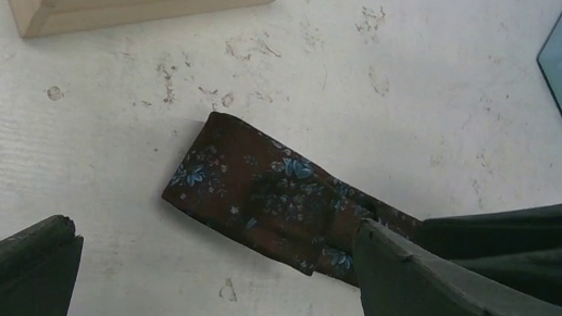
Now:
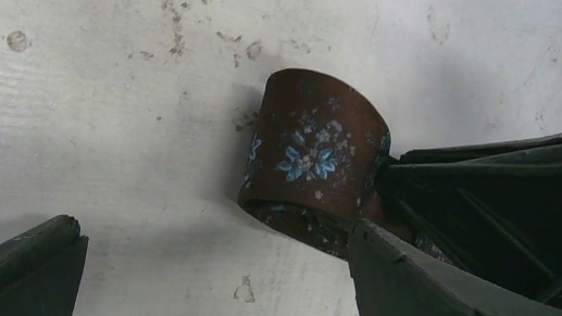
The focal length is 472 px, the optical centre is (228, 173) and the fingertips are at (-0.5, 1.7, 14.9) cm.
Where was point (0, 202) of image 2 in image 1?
[38, 209]
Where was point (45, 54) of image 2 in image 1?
[73, 102]
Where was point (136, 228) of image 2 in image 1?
[139, 234]
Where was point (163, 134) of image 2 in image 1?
[159, 161]
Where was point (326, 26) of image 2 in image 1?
[284, 82]
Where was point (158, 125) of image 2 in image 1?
[155, 155]
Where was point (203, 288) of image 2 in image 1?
[193, 286]
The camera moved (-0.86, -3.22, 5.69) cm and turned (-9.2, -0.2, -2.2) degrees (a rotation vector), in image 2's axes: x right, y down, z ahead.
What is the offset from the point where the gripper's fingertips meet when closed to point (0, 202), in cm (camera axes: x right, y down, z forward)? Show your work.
Same point in image 1: (38, 209)
Lens distortion: small
With the camera's turn undone = (38, 209) rotated by (9.2, 0.2, 2.2) degrees = (40, 126)
Shift in y = 126 - 202 = -76 px
Pixels from centre = 126 - 173 = -47 px
Depth = (focal length * move down - pixels from centre * move ahead) / shift = (472 * (-3.22) - (-47) * 5.69) / (-76) = (-1519.84 - (-267.43)) / (-76) = -1252.41 / (-76) = 16.5 cm
Right of the camera = (x - centre x) * depth / focal length = (0 - 228) * 16.5 / 472 = -8.0 cm
Down from the camera = (y - centre y) * depth / focal length = (202 - 173) * 16.5 / 472 = 1.0 cm
From the fingertips = (right, down, depth) - fingertips = (-8.0, 1.0, 16.5) - (-0.5, 1.7, 14.9) = (-7.5, -0.7, 1.6) cm
Would closing now pinch that exact spot? no
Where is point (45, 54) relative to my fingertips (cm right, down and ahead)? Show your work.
Same point in image 1: (73, 102)
Lens distortion: small
With the camera's turn undone = (73, 102) rotated by (9.2, 0.2, 2.2) degrees = (73, 16)
Shift in y = 16 - 54 = -38 px
Pixels from centre = 16 - 173 = -157 px
Depth = (focal length * move down - pixels from centre * move ahead) / shift = (472 * (-3.22) - (-157) * 5.69) / (-38) = (-1519.84 - (-893.33)) / (-38) = -626.51 / (-38) = 16.5 cm
Right of the camera = (x - centre x) * depth / focal length = (45 - 228) * 16.5 / 472 = -6.4 cm
Down from the camera = (y - centre y) * depth / focal length = (54 - 173) * 16.5 / 472 = -4.2 cm
From the fingertips = (right, down, depth) - fingertips = (-6.4, -4.2, 16.5) - (-0.5, 1.7, 14.9) = (-5.9, -5.9, 1.6) cm
Would closing now pinch that exact spot? no
